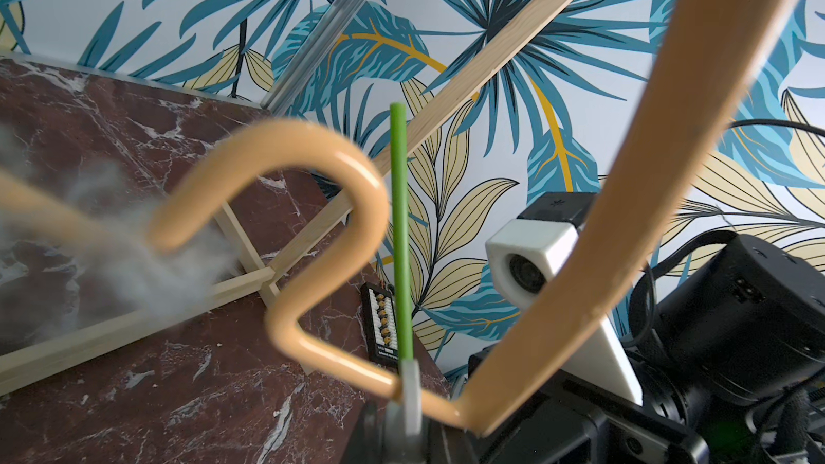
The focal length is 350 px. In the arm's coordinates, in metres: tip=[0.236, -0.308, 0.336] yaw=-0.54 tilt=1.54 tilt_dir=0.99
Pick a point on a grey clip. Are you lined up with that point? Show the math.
Grey clip: pixel (404, 434)
Spot straight below the gripper: (406, 413)
Error right in the image ≈ -0.007 m
Error up in the image ≈ -0.011 m
Image right, in the arm's axes = (cos(yaw), sin(yaw)) = (cos(-0.54), sin(-0.54)) = (0.858, -0.514)
Image up, in the arm's axes = (-sin(yaw), cos(yaw)) = (0.514, 0.858)
Move = error right * image right + error up * image up = -0.007 * (0.858, -0.514) + (-0.011) * (0.514, 0.858) = (-0.012, -0.006) m
New position = tip + move = (0.236, -0.308) + (-0.012, -0.006) = (0.224, -0.314) m
Length of the move = sqrt((-0.012)^2 + (-0.006)^2) = 0.013 m
Lined up (within 0.02 m)? 0.013 < 0.02, so yes
